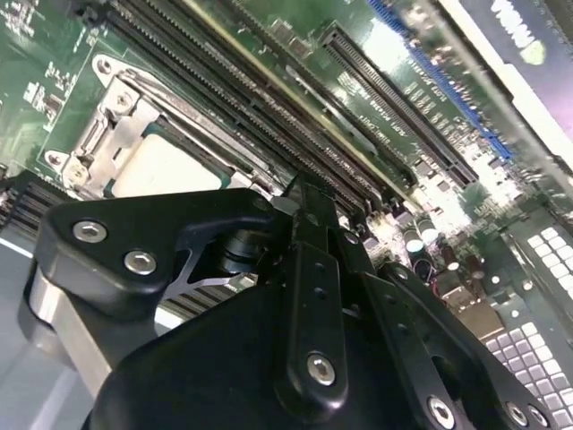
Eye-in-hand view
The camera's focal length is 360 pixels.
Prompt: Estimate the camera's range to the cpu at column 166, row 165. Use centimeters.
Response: It's roughly 16.1 cm from the lens.

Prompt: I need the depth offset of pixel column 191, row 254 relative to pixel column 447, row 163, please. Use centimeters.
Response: Something like -5.8 cm.

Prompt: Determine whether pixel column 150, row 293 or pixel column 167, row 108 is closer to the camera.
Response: Going with pixel column 150, row 293.

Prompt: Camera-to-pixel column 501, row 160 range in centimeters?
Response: 16.0 cm from the camera.

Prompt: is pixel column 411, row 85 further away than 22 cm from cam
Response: No

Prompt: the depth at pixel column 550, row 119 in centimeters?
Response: Close to 7.6 cm.

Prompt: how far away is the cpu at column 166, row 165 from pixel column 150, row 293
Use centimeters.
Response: Close to 10.3 cm.

